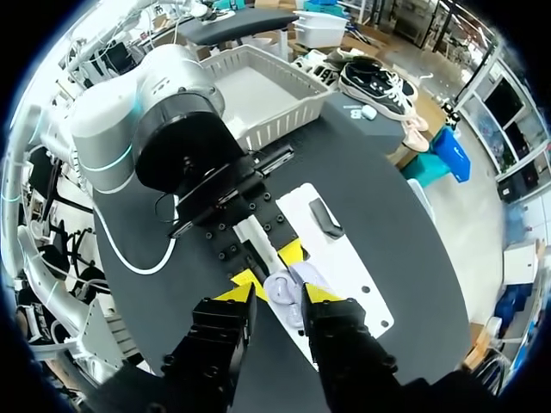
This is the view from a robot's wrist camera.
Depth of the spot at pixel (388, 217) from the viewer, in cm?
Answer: ~28.6 cm
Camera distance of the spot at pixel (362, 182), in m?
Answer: ~0.304 m
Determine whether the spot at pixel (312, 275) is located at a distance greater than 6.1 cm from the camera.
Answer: yes
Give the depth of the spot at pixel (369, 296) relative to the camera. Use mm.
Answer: ~249 mm
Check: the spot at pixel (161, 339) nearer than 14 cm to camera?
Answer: no
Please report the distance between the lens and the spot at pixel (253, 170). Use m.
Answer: ~0.135 m
